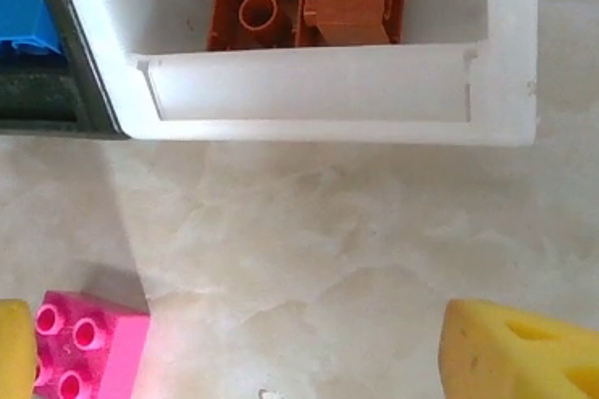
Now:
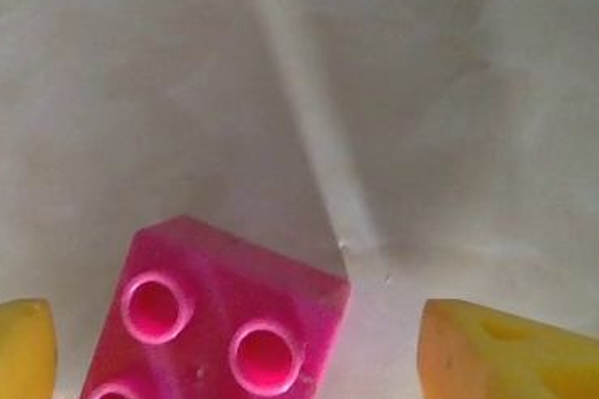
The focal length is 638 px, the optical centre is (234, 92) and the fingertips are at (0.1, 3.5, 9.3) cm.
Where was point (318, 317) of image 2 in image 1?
[112, 317]
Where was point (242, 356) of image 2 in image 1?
[78, 334]
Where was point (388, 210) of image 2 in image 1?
[166, 278]
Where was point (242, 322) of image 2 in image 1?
[78, 320]
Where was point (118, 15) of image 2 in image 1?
[56, 199]
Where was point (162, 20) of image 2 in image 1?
[73, 200]
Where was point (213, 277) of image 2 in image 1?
[73, 306]
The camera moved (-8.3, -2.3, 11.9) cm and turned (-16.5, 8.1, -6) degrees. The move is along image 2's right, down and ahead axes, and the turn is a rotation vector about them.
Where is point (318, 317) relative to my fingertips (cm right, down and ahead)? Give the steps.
Same point in image 1: (112, 317)
Lens distortion: small
Without the rotation = (112, 317) rotated by (16.5, -8.1, 6) degrees = (11, 111)
Shift in x = 11 - 318 = -307 px
Pixels from centre = 11 - 234 = -223 px
Depth = (focal length * move right - pixels from centre * move ahead) / shift = (638 * (-8.3) - (-223) * 11.9) / (-307) = (-5295.4 - (-2653.7)) / (-307) = -2641.7 / (-307) = 8.6 cm
Right of the camera = (x - centre x) * depth / focal length = (318 - 234) * 8.6 / 638 = 1.1 cm
Down from the camera = (y - centre y) * depth / focal length = (317 - 92) * 8.6 / 638 = 3.0 cm
From the fingertips = (right, down, depth) - fingertips = (1.1, 3.0, 8.6) - (0.1, 3.5, 9.3) = (1.0, -0.5, -0.7) cm
Would the fingertips close on that exact spot? yes
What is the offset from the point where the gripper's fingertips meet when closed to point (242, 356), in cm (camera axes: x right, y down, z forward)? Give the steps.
Same point in image 1: (78, 334)
Lens distortion: small
Without the rotation = (78, 334) rotated by (16.5, -8.1, 6) degrees = (-24, 124)
Shift in x = -24 - 242 = -266 px
Pixels from centre = -24 - 234 = -258 px
Depth = (focal length * move right - pixels from centre * move ahead) / shift = (638 * (-8.3) - (-258) * 11.9) / (-266) = (-5295.4 - (-3070.2)) / (-266) = -2225.2 / (-266) = 8.4 cm
Right of the camera = (x - centre x) * depth / focal length = (242 - 234) * 8.4 / 638 = 0.1 cm
Down from the camera = (y - centre y) * depth / focal length = (356 - 92) * 8.4 / 638 = 3.5 cm
From the fingertips = (right, down, depth) - fingertips = (0.1, 3.5, 8.4) - (0.1, 3.5, 9.3) = (0.0, 0.0, -0.9) cm
Would the fingertips close on that exact spot? yes
